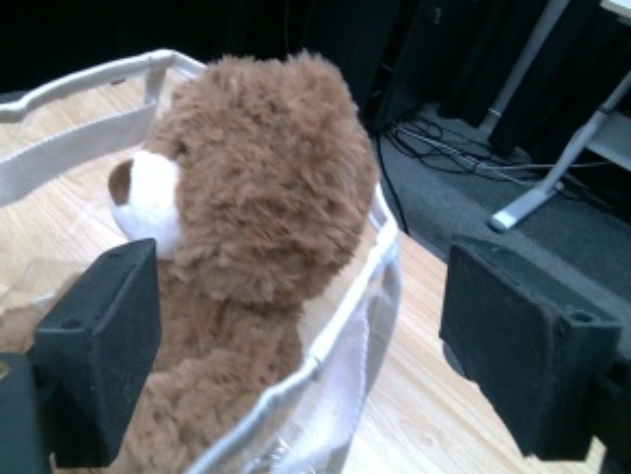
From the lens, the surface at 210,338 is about 0.212m away.
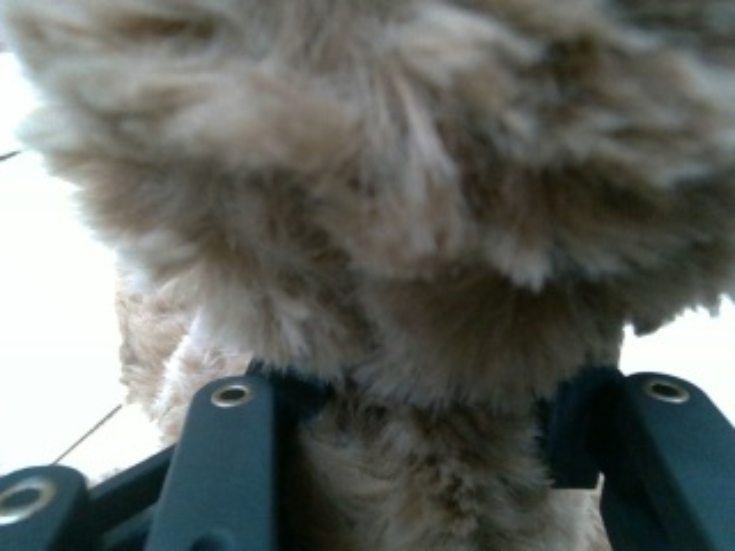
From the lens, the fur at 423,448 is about 0.072m away.
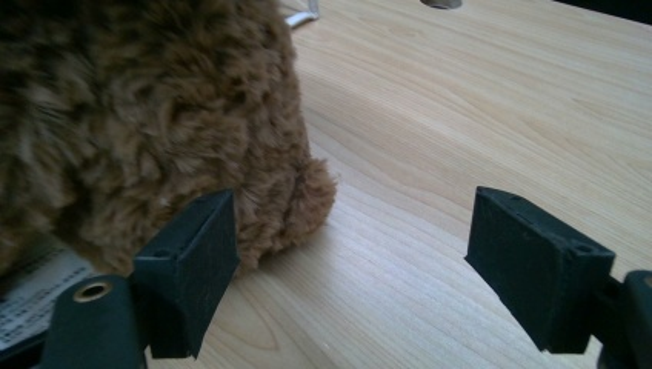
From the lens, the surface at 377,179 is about 0.215m away.
